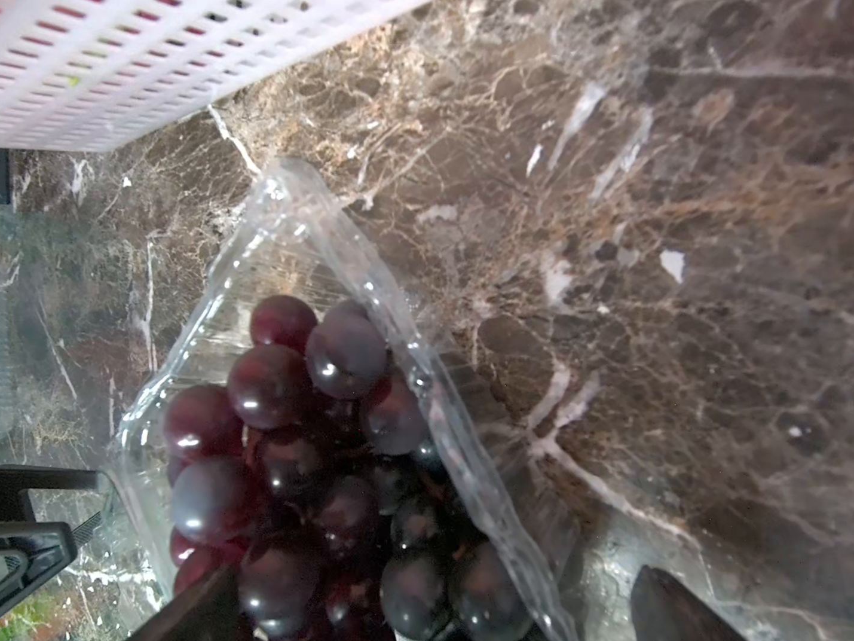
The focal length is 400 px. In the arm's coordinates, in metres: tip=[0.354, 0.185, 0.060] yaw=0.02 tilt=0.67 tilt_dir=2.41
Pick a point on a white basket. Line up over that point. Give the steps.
White basket: pixel (15, 68)
Where the gripper would land: (504, 514)
Gap right in the picture ≈ -0.134 m
Gap up in the picture ≈ 0.136 m
Picture right, in the arm's axes = (cos(yaw), sin(yaw)) = (cos(0.02), sin(0.02)) = (1.000, 0.020)
Picture up, in the arm's axes = (-sin(yaw), cos(yaw)) = (-0.020, 1.000)
Move = gap right × picture right + gap up × picture up = -0.134 × (1.000, 0.020) + 0.136 × (-0.020, 1.000) = (-0.137, 0.133) m
New position = tip + move = (0.354, 0.185) + (-0.137, 0.133) = (0.217, 0.318) m
Distance to move = √((-0.137)² + 0.133²) = 0.191 m
Lined up before the move (within 0.02 m)? 0.191 ≥ 0.02, so no
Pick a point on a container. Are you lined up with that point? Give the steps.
Container: pixel (299, 250)
Where the gripper would land: (504, 514)
Gap right in the picture ≈ -0.092 m
Gap up in the picture ≈ 0.092 m
Picture right, in the arm's axes = (cos(yaw), sin(yaw)) = (cos(0.02), sin(0.02)) = (1.000, 0.020)
Picture up, in the arm's axes = (-sin(yaw), cos(yaw)) = (-0.020, 1.000)
Move = gap right × picture right + gap up × picture up = -0.092 × (1.000, 0.020) + 0.092 × (-0.020, 1.000) = (-0.094, 0.090) m
New position = tip + move = (0.354, 0.185) + (-0.094, 0.090) = (0.260, 0.275) m
Distance to move = √((-0.094)² + 0.090²) = 0.130 m
Lined up (within 0.02 m)? 0.130 ≥ 0.02, so no
